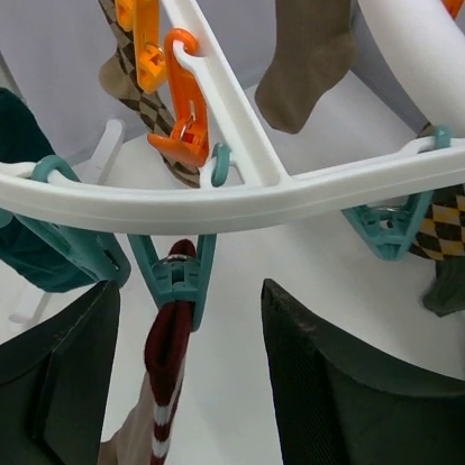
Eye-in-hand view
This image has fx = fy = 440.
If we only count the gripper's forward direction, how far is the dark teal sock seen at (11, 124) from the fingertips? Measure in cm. ~10.7 cm
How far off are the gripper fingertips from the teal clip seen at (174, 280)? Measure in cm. ~0.6 cm
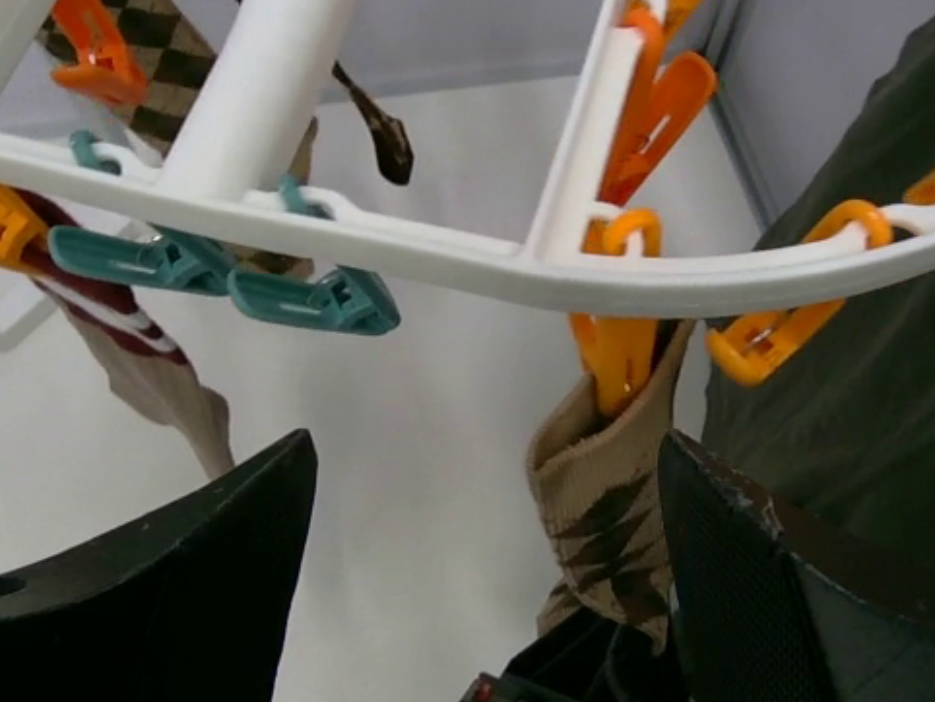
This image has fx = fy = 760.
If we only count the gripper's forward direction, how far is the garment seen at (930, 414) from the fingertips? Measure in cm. ~7.2 cm
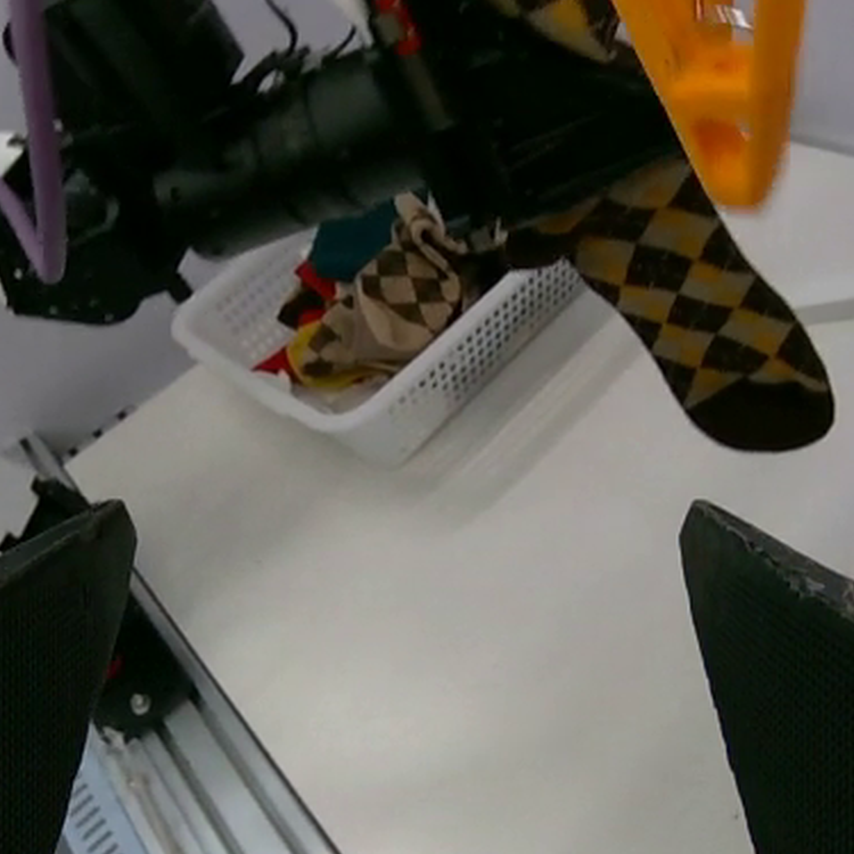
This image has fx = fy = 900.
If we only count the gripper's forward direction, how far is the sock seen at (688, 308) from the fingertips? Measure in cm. ~18.4 cm
